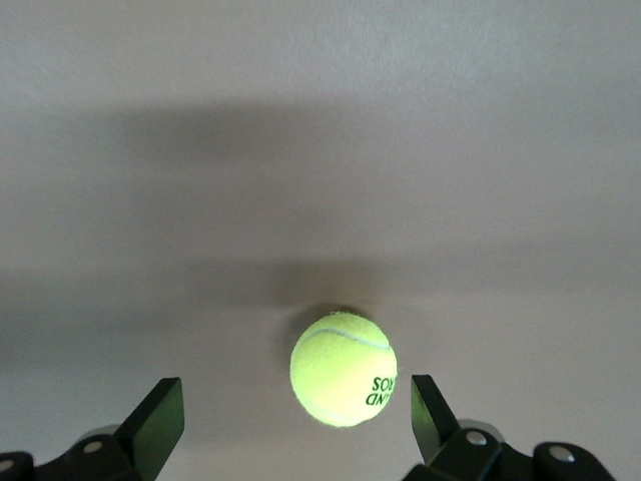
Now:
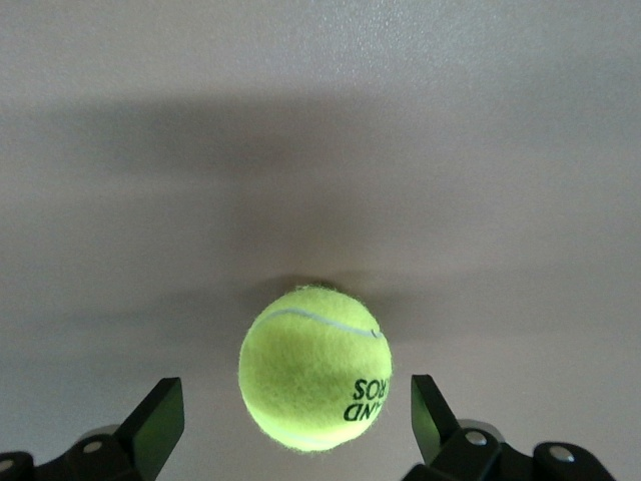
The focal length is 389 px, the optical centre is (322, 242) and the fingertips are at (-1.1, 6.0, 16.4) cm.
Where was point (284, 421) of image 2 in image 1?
[323, 405]
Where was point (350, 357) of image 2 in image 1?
[370, 362]
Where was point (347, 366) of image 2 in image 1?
[367, 368]
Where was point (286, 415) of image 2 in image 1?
[326, 401]
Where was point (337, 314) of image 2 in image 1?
[361, 332]
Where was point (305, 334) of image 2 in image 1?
[341, 347]
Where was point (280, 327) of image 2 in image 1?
[323, 341]
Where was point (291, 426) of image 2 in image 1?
[328, 409]
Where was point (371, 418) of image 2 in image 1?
[383, 403]
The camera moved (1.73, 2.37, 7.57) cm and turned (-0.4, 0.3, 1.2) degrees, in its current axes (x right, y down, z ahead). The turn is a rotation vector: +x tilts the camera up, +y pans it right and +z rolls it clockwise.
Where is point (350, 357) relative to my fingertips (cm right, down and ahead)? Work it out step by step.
In image 1: (370, 362)
Lens distortion: small, but the point shifts too little to triangulate reliably
Estimated depth ≈ 15.2 cm
Right of the camera = (x - centre x) * depth / focal length = (350 - 322) * 15.2 / 389 = 1.1 cm
Down from the camera = (y - centre y) * depth / focal length = (357 - 242) * 15.2 / 389 = 4.5 cm
Offset = (right, down, depth) - fingertips = (1.1, 4.5, 15.2) - (-1.1, 6.0, 16.4) = (2.2, -1.5, -1.2) cm
Between the fingers? maybe
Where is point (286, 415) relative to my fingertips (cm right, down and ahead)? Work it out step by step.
In image 1: (326, 401)
Lens distortion: small
With the camera's turn undone = (326, 401) rotated by (0.4, -0.3, -1.2) degrees = (327, 398)
Shift in x = 327 - 286 = 41 px
Pixels from centre = 327 - 322 = 5 px
Depth = (focal length * move right - pixels from centre * move ahead) / shift = (389 * 1.73 - 5 * 7.57) / 41 = (672.97 - 37.85) / 41 = 635.12 / 41 = 15.5 cm
Right of the camera = (x - centre x) * depth / focal length = (286 - 322) * 15.5 / 389 = -1.4 cm
Down from the camera = (y - centre y) * depth / focal length = (415 - 242) * 15.5 / 389 = 6.9 cm
Offset = (right, down, depth) - fingertips = (-1.4, 6.9, 15.5) - (-1.1, 6.0, 16.4) = (-0.3, 0.9, -0.9) cm
Between the fingers? yes
